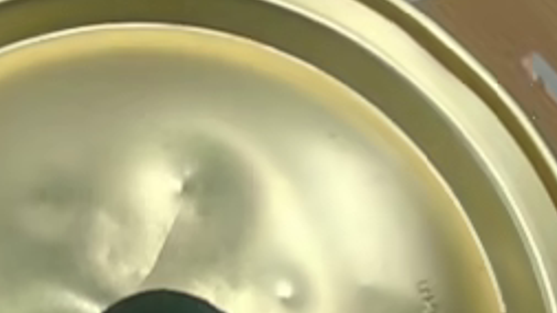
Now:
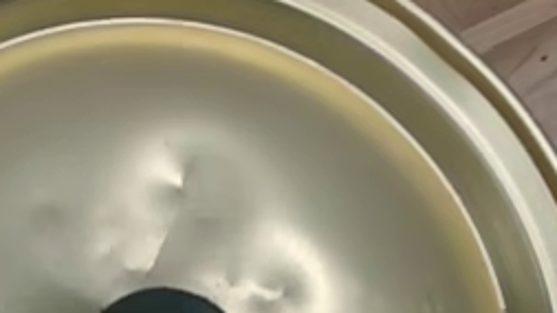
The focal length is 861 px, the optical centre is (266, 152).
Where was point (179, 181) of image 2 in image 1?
moved
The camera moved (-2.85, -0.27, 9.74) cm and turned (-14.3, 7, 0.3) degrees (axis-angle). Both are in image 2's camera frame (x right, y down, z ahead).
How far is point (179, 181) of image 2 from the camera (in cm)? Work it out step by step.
Same point in image 1: it moved, so can't triangulate
Estimated depth ≈ 14.9 cm
